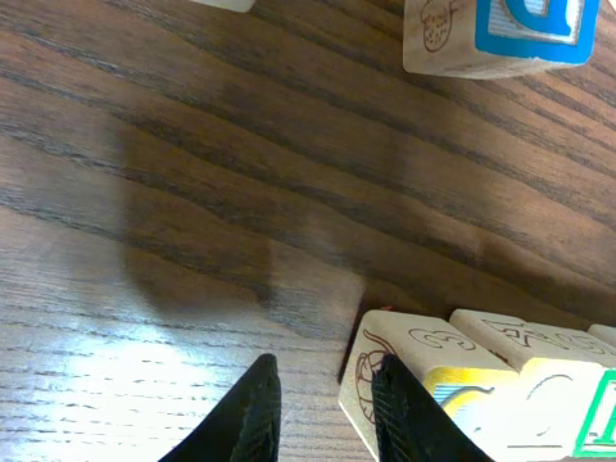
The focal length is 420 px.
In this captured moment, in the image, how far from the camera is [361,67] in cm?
10.4

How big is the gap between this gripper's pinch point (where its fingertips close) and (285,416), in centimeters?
3.5

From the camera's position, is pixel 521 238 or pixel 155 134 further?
pixel 521 238

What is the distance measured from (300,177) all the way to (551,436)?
9.6cm

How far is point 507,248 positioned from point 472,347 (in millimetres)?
38

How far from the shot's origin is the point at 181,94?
95 mm

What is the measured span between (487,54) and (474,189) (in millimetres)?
49

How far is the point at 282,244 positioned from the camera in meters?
0.110

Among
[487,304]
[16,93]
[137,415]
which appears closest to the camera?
[16,93]

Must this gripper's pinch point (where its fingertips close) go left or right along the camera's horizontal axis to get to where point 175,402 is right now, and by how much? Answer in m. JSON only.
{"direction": "left", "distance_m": 0.038}

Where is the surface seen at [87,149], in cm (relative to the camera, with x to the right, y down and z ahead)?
(-4.8, -1.8, 9.3)

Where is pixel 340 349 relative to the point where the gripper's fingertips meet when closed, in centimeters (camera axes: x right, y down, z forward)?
(0.7, 0.1, 2.6)

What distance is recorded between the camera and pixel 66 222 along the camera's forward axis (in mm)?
95

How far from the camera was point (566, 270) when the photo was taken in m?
0.138

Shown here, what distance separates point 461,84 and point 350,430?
10.8cm

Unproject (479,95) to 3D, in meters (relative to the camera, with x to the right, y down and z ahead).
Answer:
(0.048, -0.038, 0.115)

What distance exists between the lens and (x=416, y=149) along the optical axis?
11.3cm

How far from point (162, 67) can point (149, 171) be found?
0.023 m

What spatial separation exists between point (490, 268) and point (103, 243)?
4.34 inches

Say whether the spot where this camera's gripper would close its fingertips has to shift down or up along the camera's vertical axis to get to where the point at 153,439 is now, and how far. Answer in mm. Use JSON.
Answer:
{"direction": "down", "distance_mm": 22}

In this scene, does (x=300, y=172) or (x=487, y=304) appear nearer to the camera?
(x=300, y=172)

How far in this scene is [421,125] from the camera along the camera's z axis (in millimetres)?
112

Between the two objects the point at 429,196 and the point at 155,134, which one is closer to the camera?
the point at 155,134

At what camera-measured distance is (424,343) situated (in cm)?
10.4

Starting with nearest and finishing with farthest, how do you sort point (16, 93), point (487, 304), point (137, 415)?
point (16, 93) → point (137, 415) → point (487, 304)

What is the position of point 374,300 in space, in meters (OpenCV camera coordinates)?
(0.019, 0.020, 0.121)

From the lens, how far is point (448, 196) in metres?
0.119
